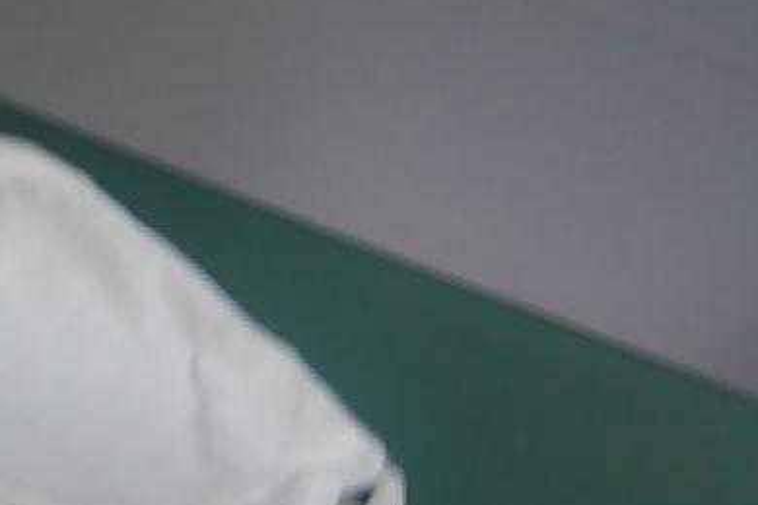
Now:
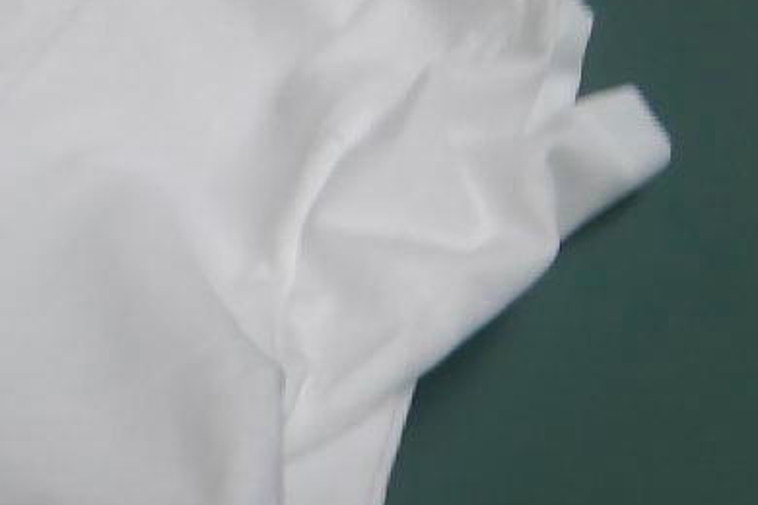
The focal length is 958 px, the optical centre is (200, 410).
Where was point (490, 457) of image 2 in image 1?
out of view
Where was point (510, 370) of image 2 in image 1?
out of view
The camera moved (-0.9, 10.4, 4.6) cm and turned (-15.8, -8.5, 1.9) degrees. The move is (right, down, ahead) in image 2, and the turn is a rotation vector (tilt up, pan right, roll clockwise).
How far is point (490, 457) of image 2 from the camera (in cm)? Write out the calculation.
Same point in image 1: out of view, so can't triangulate
Estimated depth ~ 26.7 cm
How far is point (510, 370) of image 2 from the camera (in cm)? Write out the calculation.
Same point in image 1: out of view, so can't triangulate
Estimated depth ~ 27.6 cm
